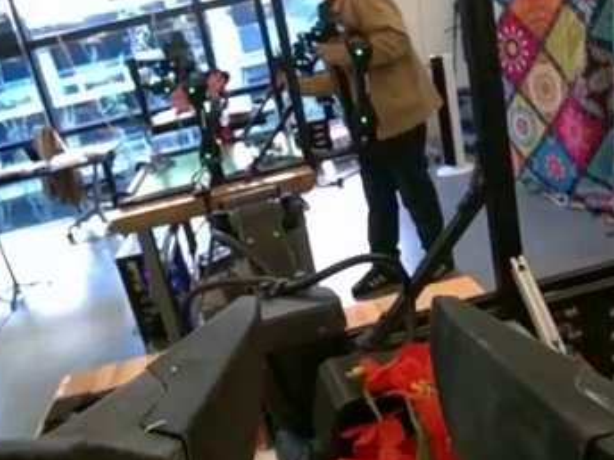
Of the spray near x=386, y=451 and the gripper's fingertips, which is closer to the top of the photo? The gripper's fingertips.
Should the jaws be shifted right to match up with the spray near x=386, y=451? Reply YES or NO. YES.
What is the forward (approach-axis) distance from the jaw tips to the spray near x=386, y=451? 11.4 cm.
